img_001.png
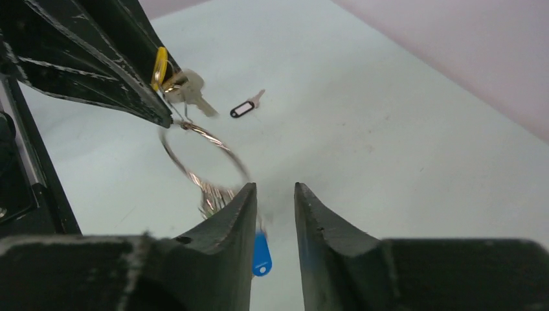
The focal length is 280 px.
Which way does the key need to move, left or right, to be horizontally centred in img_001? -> right
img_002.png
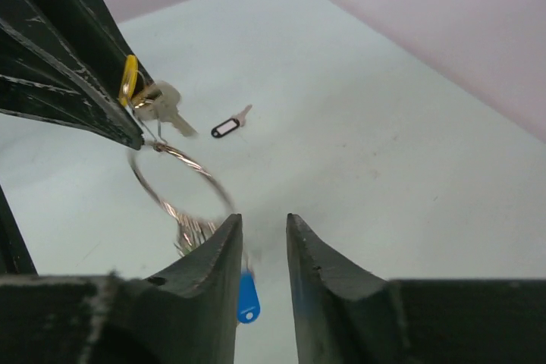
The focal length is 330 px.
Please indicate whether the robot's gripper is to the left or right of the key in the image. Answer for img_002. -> right
